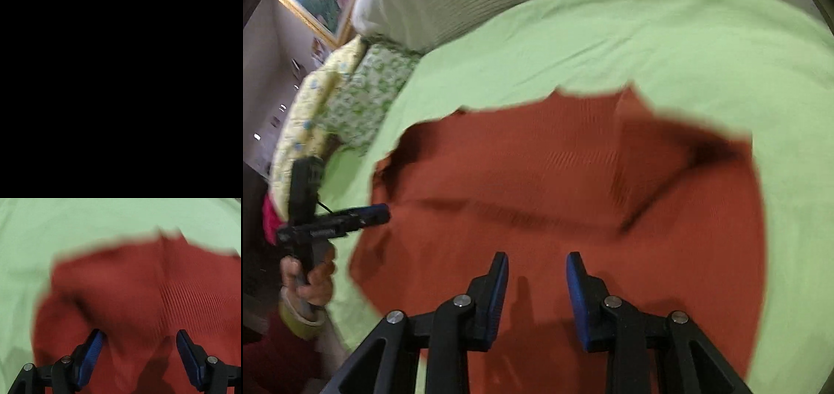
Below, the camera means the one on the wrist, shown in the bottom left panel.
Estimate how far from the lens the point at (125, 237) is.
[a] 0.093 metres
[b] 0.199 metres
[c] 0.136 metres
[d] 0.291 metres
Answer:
b
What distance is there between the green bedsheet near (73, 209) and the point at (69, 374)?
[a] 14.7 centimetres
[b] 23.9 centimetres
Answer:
b
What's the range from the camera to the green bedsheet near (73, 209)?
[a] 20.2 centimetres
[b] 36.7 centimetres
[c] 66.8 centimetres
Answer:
a
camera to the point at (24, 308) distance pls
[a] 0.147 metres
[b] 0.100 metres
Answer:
a
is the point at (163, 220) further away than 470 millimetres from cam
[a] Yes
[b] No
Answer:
b
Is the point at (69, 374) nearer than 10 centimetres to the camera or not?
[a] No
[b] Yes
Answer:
b
